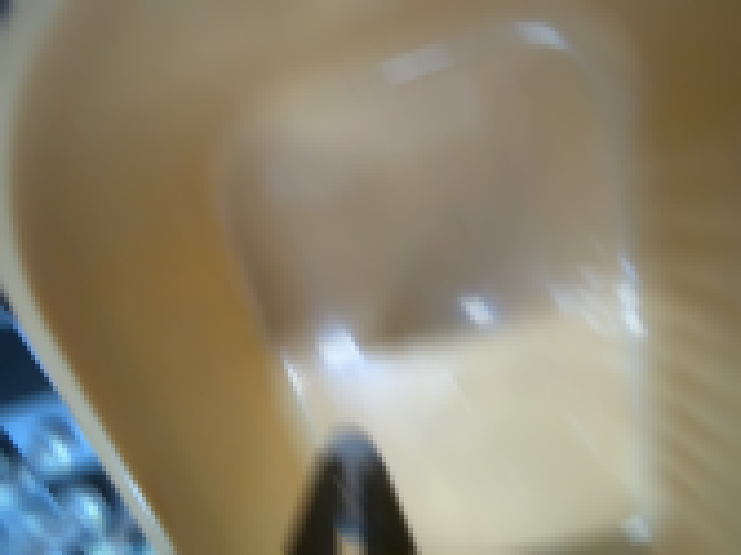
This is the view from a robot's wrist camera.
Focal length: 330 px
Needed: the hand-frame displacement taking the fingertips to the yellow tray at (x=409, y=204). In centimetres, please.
right by 2.0 cm, up by 6.0 cm, forward by 5.1 cm
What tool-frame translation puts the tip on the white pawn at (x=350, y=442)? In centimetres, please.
left by 0.0 cm, up by 0.7 cm, forward by 0.4 cm
